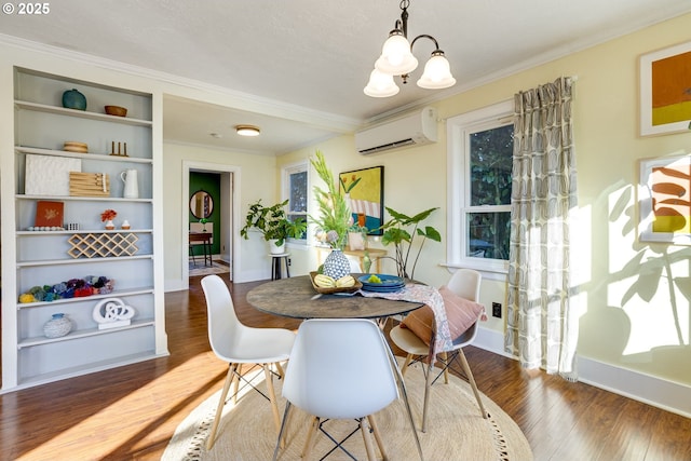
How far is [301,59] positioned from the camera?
2.59 metres

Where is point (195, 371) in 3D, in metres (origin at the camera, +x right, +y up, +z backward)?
(-1.17, -1.11, -2.54)

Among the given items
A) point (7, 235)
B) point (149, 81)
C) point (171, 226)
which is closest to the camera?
point (7, 235)

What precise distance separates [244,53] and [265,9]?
1.93 ft

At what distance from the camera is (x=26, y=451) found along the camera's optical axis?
166cm

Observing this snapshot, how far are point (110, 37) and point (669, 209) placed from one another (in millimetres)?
3845

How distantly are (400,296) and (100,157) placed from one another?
2.62 metres

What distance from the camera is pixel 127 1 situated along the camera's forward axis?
1888 mm

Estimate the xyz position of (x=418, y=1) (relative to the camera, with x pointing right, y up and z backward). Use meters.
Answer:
(0.42, 1.33, -1.88)

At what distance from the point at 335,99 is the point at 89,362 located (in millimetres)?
3270

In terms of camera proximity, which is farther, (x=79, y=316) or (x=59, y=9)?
(x=79, y=316)

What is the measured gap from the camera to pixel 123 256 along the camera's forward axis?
275 cm

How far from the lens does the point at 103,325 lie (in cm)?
265

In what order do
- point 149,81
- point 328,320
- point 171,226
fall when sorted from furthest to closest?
point 171,226 > point 149,81 > point 328,320

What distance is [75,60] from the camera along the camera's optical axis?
2.48 m

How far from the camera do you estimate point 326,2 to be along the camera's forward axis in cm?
189

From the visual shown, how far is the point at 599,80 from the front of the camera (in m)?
2.29

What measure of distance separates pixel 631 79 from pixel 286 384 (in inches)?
111

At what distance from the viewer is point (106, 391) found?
2258mm

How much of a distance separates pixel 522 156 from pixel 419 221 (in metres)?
1.20

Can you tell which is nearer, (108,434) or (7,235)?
(108,434)

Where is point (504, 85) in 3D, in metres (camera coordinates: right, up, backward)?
(1.39, 1.26, -2.83)

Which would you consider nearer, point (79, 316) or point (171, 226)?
point (79, 316)
